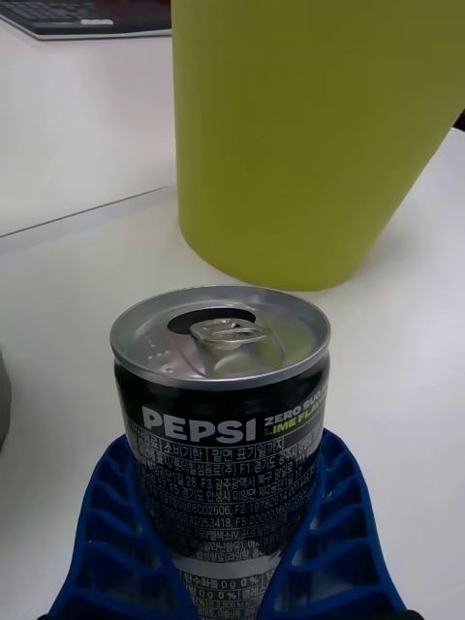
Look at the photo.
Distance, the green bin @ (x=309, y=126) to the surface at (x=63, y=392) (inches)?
about 7.0 in

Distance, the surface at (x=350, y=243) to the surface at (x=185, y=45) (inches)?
about 5.8 in

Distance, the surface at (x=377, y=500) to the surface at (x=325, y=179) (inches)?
about 6.4 in

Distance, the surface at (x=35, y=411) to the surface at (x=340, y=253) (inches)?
about 7.8 in

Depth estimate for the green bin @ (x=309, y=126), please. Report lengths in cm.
about 18.1 cm

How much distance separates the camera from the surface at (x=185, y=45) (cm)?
about 19.3 cm

